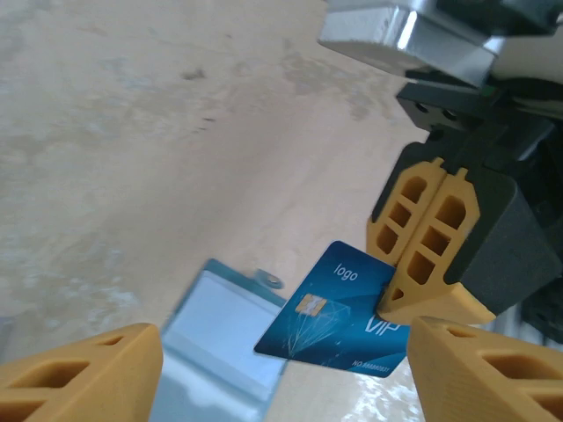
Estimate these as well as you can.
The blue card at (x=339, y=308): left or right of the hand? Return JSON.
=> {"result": "right"}
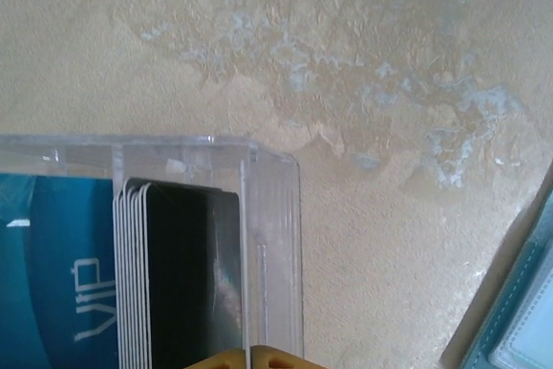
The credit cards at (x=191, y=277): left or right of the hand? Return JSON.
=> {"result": "left"}
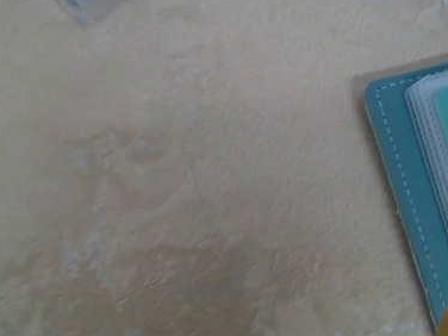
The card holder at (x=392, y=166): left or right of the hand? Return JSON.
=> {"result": "right"}
